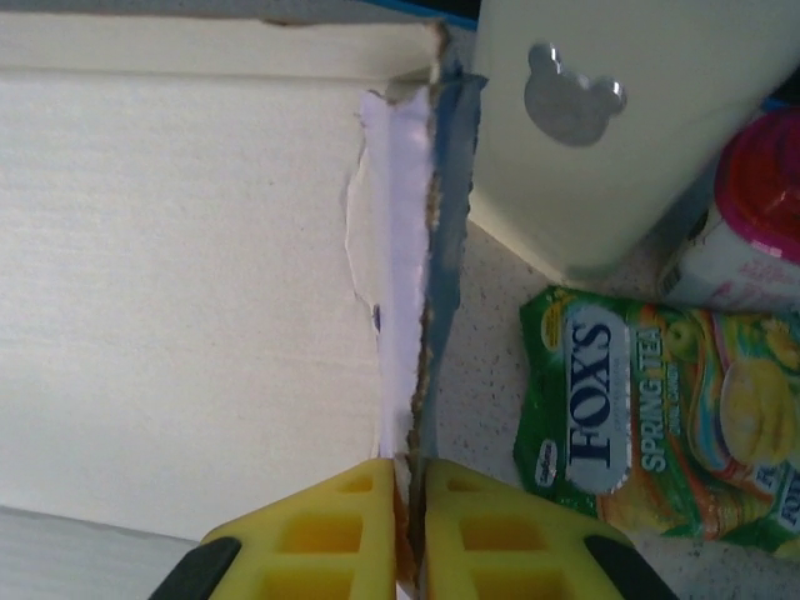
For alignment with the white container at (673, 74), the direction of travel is right.
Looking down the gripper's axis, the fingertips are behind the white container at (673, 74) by 0.125 metres.
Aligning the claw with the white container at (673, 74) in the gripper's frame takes 0.095 metres right and 0.070 metres up.
